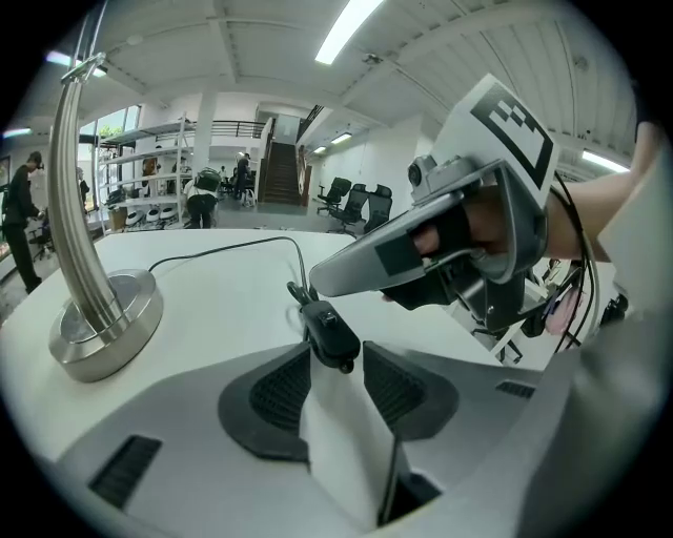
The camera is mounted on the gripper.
When you look at this photo, can you tell me which of the two, pixel column 228, row 307 or pixel column 335, row 193, is positioned farther away from the camera that took it?
Answer: pixel column 335, row 193
I'm wondering how far pixel column 335, row 193 is from pixel column 301, row 267. Report lengths in inches. Leave out the unit.
Answer: 161
So how far away from us is pixel column 360, row 220 in this picture in inches? Leave out the unit.
Answer: 128
Estimate depth: pixel column 421, row 316. Report lengths in inches. Leave out the unit.
Answer: 8
